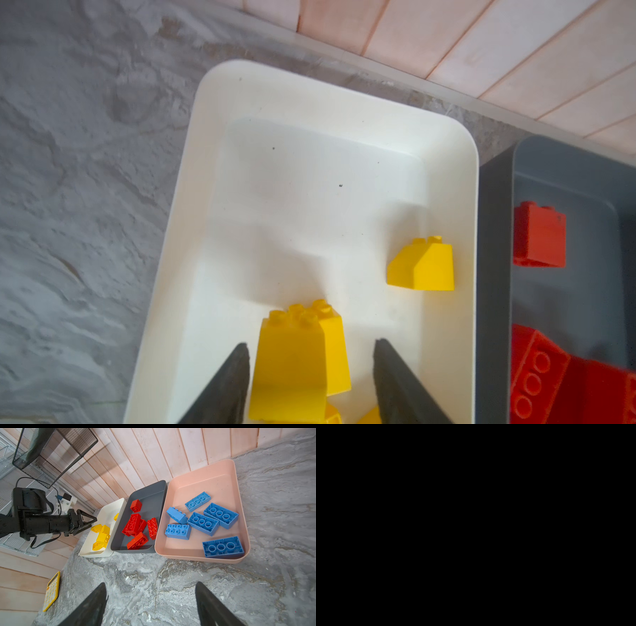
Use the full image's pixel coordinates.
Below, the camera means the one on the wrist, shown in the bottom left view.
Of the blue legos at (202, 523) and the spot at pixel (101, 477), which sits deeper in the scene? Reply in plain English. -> That would be the spot at pixel (101, 477).
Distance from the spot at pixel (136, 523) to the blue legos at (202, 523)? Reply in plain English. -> 0.200 m
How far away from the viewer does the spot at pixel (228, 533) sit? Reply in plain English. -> 0.241 m from the camera.
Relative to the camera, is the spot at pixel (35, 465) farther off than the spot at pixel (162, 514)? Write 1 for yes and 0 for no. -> 1
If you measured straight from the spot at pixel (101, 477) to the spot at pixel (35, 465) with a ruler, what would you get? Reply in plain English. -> Around 0.274 m, point to point.
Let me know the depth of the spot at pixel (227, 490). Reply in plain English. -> 0.298 m from the camera.
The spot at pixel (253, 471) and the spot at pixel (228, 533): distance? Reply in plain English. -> Close to 0.184 m.
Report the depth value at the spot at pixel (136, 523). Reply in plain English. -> It's 0.365 m away.
